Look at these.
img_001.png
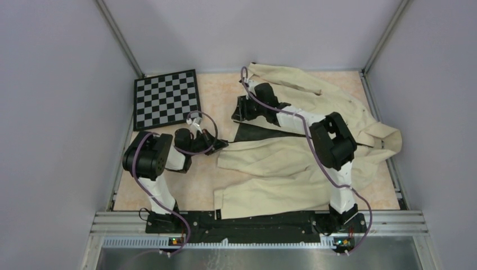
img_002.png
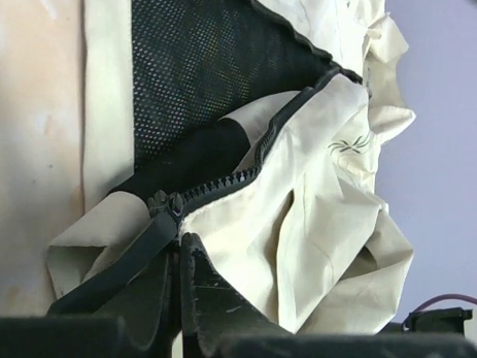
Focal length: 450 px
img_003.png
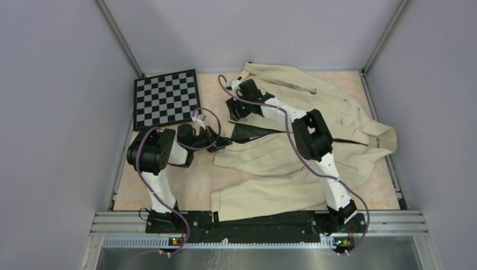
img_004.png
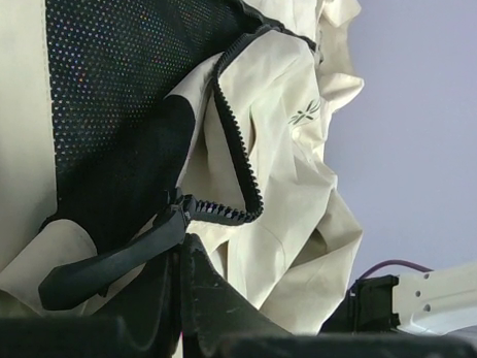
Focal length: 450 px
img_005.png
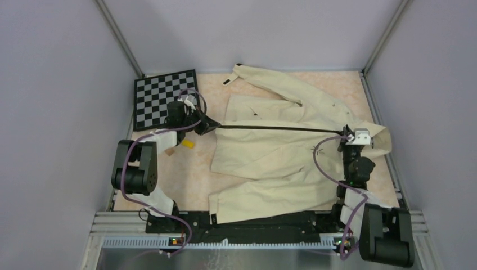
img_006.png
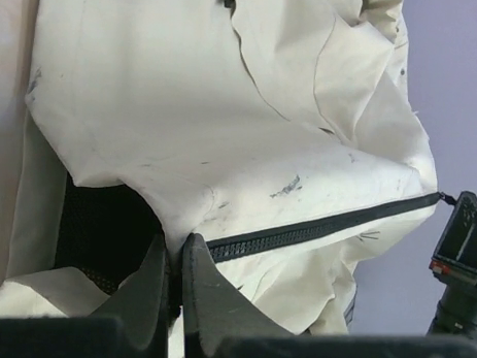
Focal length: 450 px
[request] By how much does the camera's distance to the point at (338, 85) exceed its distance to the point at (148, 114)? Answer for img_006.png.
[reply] 0.19 m
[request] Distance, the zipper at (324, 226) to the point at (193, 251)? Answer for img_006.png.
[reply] 0.12 m
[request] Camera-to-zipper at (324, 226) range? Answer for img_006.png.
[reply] 0.23 m
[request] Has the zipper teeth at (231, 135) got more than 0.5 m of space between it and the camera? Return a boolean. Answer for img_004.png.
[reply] false
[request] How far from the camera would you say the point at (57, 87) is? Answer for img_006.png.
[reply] 0.19 m
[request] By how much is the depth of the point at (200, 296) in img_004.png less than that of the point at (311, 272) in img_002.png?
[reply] 0.26 m
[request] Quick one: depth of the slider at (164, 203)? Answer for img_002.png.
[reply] 0.15 m
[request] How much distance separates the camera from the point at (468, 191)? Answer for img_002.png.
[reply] 0.80 m
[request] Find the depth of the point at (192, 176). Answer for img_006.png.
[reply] 0.17 m
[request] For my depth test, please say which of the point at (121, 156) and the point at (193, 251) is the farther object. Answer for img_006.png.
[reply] the point at (121, 156)
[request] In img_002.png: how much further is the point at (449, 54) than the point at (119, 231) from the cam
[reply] 0.61 m
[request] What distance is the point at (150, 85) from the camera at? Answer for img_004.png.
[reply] 0.20 m
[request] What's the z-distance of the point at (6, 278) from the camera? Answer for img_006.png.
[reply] 0.18 m
